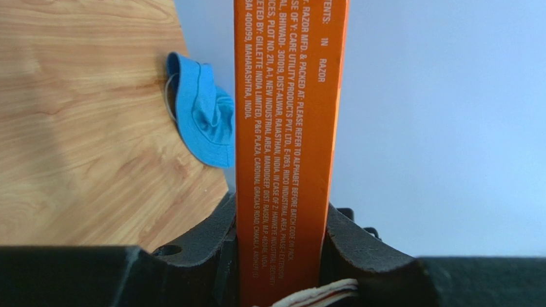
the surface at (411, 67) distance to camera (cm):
62.4
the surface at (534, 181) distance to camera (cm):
65.0
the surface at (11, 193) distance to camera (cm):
26.6
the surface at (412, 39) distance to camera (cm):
60.8
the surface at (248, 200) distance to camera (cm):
8.7
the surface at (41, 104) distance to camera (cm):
30.5
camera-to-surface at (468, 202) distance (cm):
69.3
